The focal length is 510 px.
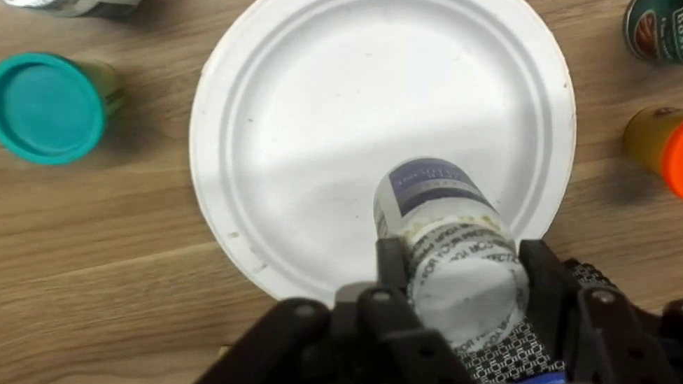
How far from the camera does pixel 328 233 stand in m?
0.324

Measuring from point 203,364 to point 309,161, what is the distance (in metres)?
0.162

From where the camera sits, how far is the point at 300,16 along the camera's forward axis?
26.8 cm

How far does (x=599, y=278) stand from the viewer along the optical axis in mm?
305

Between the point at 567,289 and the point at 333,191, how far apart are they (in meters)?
0.198

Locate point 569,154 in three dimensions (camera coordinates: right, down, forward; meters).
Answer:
(0.133, -0.022, 0.293)

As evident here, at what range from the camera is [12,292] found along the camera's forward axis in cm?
33.1

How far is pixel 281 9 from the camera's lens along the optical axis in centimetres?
26.3

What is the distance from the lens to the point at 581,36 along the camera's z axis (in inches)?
11.49

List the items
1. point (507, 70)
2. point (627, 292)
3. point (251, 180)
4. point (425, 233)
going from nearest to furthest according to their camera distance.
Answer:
point (425, 233)
point (507, 70)
point (251, 180)
point (627, 292)

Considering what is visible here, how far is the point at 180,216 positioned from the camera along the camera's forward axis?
0.319 meters

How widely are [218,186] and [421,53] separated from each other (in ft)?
0.449

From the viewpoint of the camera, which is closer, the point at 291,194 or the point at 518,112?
the point at 518,112

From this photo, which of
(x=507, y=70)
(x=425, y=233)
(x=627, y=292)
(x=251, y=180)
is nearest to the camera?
(x=425, y=233)

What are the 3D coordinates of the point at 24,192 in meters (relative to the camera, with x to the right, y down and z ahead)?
(-0.184, 0.000, 0.310)

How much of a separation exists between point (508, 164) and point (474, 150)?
2.2 cm

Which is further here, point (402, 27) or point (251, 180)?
point (251, 180)

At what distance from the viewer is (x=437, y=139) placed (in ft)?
1.008

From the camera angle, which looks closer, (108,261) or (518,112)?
(518,112)

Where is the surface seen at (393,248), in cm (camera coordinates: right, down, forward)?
(1.6, 1.7, 15.4)

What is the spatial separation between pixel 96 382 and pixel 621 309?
0.348 meters

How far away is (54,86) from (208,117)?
71 millimetres

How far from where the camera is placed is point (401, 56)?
0.951ft
